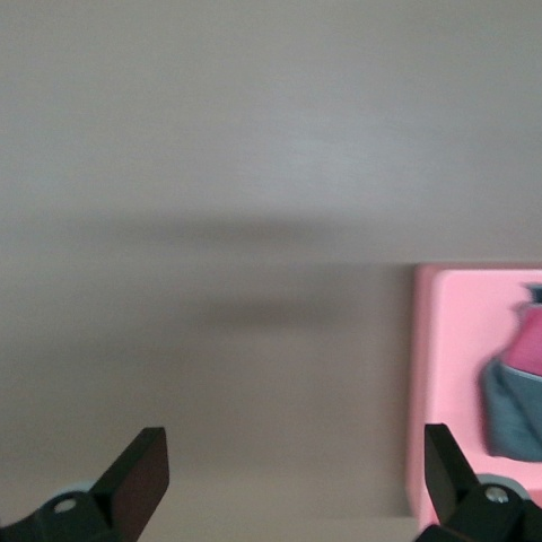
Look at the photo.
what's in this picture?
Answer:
a robot gripper's two dark fingers reach in over a plain greyish surface, with a pink tray or box at the right holding a grey-blue and magenta fabric-like item.
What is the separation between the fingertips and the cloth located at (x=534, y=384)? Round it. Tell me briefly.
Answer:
Distance is 42 centimeters.
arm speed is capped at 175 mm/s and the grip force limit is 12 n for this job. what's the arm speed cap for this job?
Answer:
the arm speed is capped at 175 mm/s.
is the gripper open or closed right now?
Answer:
it's open, with a wide gap between the two fingers.
